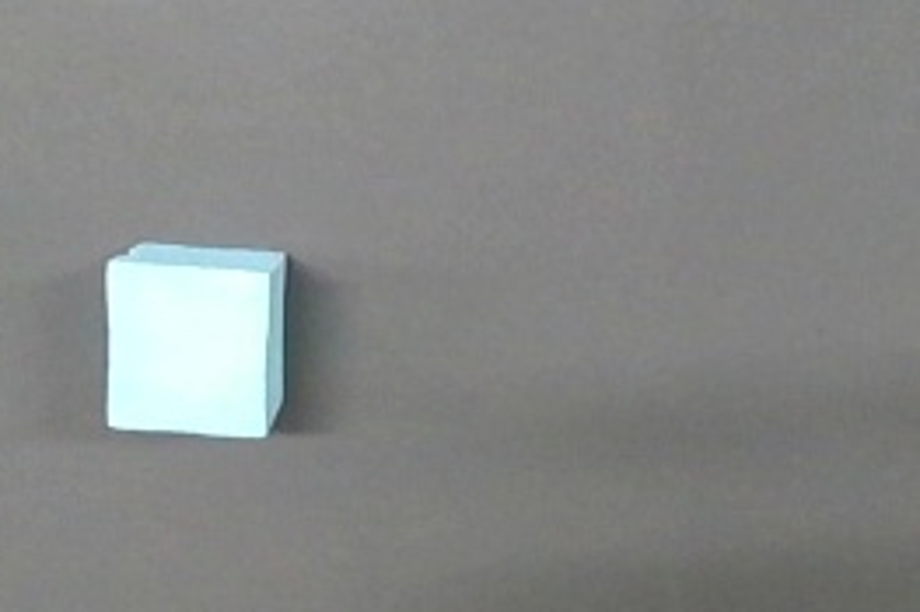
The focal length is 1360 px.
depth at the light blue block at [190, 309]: 0.477 m.
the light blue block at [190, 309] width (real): 0.060 m.
